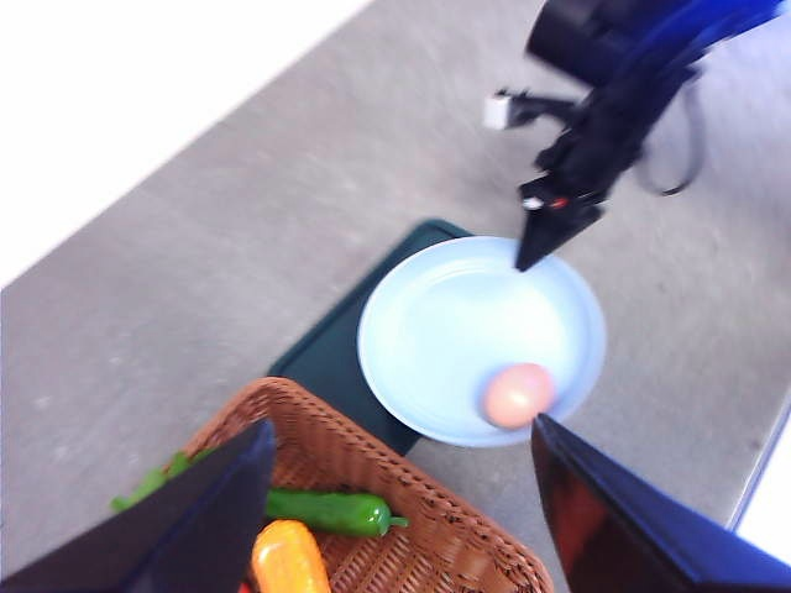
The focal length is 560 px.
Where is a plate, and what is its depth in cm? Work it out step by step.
Pixel: (454, 315)
Endpoints: (357, 341), (604, 341)
Size in the image = 604 − 357 = 247 px
Actual size ≈ 20.5 cm
Depth = focal length × actual size ÷ size in the image = 560 × 20.5 ÷ 247 = 46.5 cm
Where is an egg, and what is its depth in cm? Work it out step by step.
Pixel: (520, 392)
Endpoints: (487, 418), (548, 372)
Size in the image = √((548 − 487)² + (418 − 372)²) = 76 px
Actual size ≈ 6.2 cm
Depth = focal length × actual size ÷ size in the image = 560 × 6.2 ÷ 76 = 45.7 cm
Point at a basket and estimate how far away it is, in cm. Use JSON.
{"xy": [451, 549], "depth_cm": 41.4}
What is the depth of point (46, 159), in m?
0.69
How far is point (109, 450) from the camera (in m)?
0.55
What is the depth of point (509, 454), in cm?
48.5
